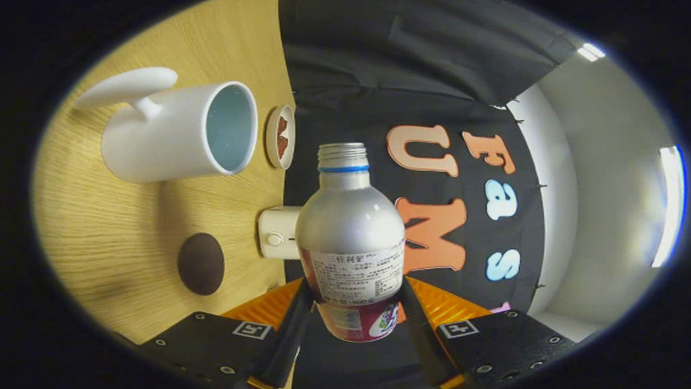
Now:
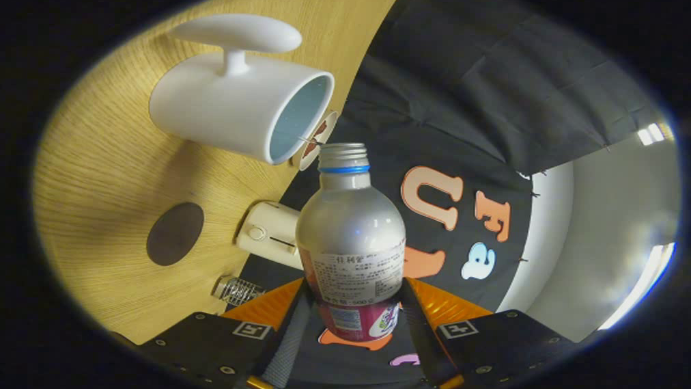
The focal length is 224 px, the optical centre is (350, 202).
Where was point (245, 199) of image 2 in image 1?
[248, 213]
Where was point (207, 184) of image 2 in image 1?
[203, 213]
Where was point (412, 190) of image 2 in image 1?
[400, 150]
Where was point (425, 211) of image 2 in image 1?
[422, 166]
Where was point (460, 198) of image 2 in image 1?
[449, 144]
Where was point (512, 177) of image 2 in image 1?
[488, 111]
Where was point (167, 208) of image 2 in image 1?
[180, 245]
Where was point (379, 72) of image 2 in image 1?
[310, 57]
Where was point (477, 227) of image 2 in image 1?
[480, 166]
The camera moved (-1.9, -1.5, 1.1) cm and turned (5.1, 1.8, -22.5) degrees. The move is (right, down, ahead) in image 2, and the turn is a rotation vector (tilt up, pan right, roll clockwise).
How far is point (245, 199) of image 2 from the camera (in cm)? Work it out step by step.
Match in image 1: (248, 213)
Lens distortion: too large to triangulate
Depth by eye ~ 42.0 cm
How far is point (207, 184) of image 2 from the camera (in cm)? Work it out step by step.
Match in image 1: (203, 213)
Lens distortion: too large to triangulate
Depth by eye ~ 25.8 cm
